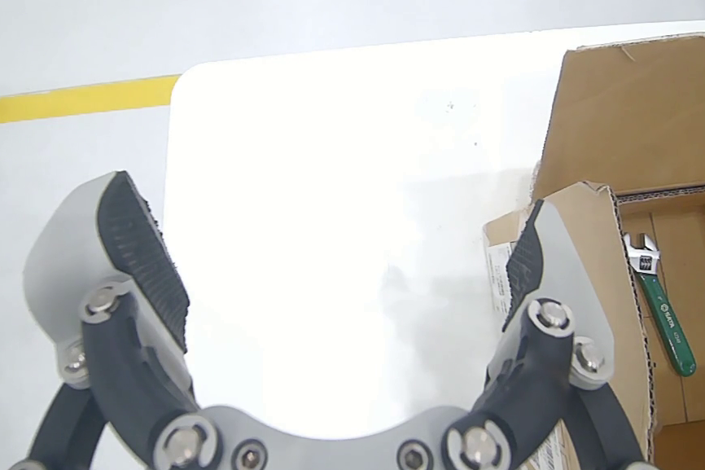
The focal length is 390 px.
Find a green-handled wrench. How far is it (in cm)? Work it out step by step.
Pixel: (665, 312)
Edges: (637, 237), (683, 377)
Size in the image = √((683 - 637)² + (377 - 237)²) = 147 px
Real size ≈ 14.8 cm
Depth = focal length · real size / size in the image = 390 · 14.8 / 147 = 39.3 cm
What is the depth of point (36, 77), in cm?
133.2
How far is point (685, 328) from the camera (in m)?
0.389
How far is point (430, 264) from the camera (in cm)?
44.3
